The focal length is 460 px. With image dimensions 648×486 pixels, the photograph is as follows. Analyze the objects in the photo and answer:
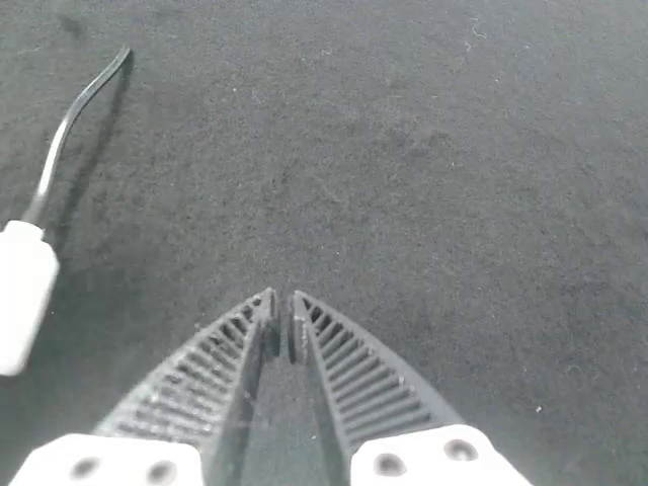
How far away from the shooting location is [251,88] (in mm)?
247

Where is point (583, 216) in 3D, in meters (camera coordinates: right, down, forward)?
(0.126, -0.010, 0.219)

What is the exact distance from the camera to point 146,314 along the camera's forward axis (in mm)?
184

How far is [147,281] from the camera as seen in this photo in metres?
0.191

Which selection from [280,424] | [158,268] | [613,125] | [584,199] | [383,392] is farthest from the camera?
[613,125]

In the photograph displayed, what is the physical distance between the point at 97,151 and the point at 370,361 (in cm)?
18.2

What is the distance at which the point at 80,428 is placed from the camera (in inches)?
6.44

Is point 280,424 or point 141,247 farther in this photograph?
point 141,247

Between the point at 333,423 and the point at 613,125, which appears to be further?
the point at 613,125

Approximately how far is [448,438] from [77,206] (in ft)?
0.622

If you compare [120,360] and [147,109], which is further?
[147,109]

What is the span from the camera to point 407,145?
0.766 feet

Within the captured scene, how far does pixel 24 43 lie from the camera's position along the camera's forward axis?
26.0 centimetres

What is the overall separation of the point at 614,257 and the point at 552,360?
0.205 ft

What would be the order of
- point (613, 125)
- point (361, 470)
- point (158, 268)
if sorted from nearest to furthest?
1. point (361, 470)
2. point (158, 268)
3. point (613, 125)

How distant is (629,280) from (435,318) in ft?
0.302

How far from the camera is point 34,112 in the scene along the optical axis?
0.234 metres

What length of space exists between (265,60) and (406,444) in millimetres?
229

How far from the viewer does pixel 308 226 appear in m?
0.207

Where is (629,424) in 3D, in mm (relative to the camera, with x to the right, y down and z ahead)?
(119, 72, 175)

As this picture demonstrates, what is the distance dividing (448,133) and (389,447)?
19.2 centimetres

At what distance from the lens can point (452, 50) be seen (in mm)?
269

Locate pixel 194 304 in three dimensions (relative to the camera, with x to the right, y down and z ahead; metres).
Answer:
(-0.050, 0.027, 0.187)
